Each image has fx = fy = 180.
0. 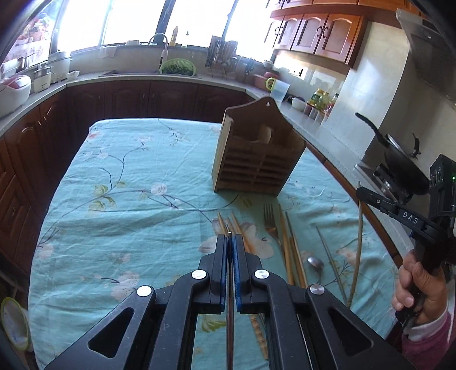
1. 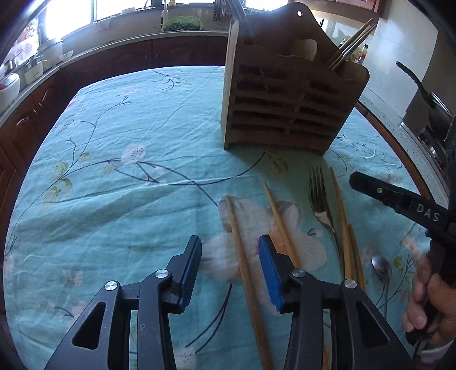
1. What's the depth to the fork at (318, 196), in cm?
17.9 centimetres
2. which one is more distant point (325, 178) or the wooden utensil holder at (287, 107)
point (325, 178)
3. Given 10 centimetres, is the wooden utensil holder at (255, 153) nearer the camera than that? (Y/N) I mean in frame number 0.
N
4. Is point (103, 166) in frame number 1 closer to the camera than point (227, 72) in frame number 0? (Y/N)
Y
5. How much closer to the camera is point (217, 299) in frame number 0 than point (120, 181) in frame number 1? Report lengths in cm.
9.7 centimetres
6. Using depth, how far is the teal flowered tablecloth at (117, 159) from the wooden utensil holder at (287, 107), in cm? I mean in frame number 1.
19.3 centimetres
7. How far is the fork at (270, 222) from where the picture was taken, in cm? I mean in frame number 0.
31.8 centimetres
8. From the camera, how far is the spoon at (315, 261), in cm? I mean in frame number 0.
26.9 centimetres
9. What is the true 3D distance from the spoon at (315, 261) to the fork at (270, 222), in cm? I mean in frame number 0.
11.2 centimetres
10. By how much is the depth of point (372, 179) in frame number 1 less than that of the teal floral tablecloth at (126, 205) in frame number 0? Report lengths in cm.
12.6 centimetres
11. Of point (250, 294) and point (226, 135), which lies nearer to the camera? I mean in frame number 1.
point (250, 294)
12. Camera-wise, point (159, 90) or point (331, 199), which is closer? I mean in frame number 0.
point (331, 199)
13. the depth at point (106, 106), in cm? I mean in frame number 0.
98.0 centimetres
